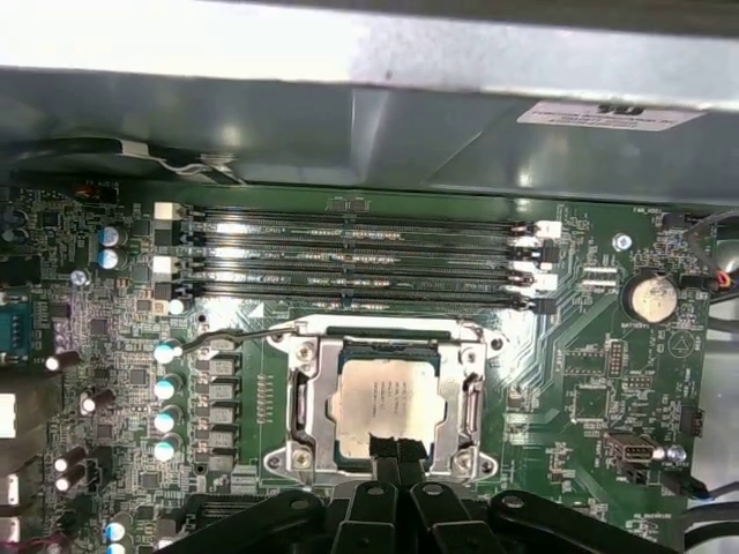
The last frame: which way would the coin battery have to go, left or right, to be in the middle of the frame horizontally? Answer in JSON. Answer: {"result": "left"}
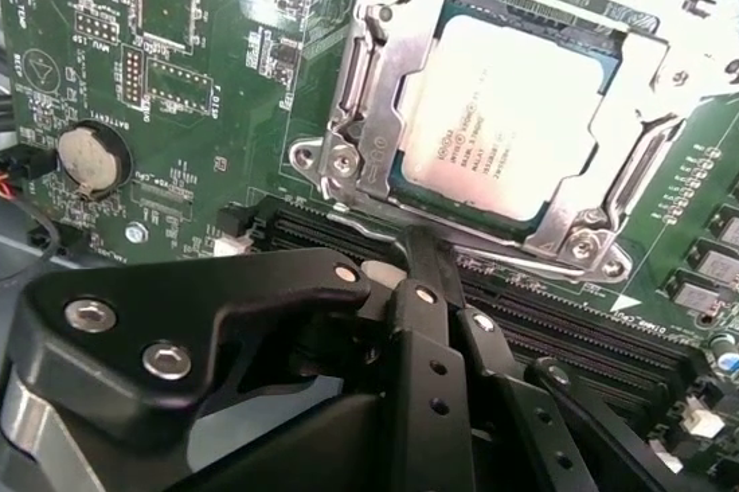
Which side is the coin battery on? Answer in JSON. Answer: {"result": "left"}
